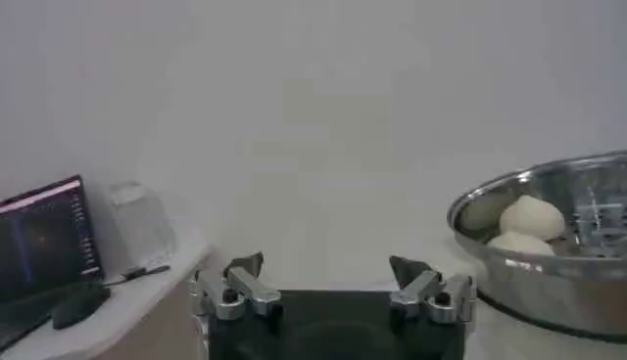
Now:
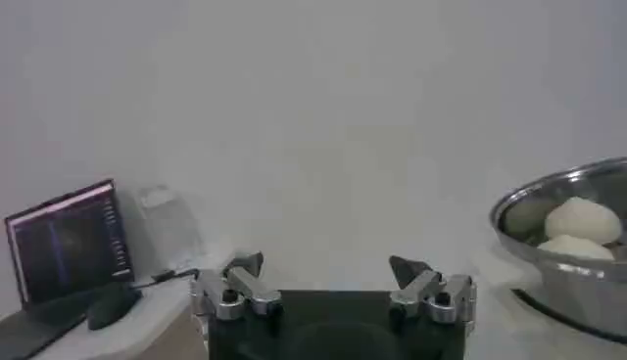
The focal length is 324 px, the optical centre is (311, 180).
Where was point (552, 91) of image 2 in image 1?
[512, 95]
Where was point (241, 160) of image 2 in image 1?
[214, 158]
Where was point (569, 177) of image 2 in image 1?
[520, 177]
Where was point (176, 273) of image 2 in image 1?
[147, 270]
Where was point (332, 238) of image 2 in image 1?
[304, 234]
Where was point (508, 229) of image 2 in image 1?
[463, 227]
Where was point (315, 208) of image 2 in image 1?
[288, 206]
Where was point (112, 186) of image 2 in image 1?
[80, 182]
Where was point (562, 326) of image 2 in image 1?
[505, 316]
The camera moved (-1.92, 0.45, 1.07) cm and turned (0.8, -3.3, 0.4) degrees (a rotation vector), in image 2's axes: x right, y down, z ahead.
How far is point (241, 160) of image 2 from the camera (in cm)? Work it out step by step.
In image 1: (214, 158)
Lens distortion: small
Corrected for the turn = (214, 158) rotated by (-0.8, 3.3, -0.4) degrees = (234, 163)
Disparity in x = 234 - 241 = -7 px, too small to triangulate
Depth by eye: about 75.8 cm
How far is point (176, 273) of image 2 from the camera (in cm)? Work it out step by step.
In image 1: (147, 270)
Lens distortion: small
Corrected for the turn = (147, 270) rotated by (-0.8, 3.3, -0.4) degrees = (170, 273)
Disparity in x = 170 - 176 = -6 px, too small to triangulate
Depth by eye: about 72.3 cm
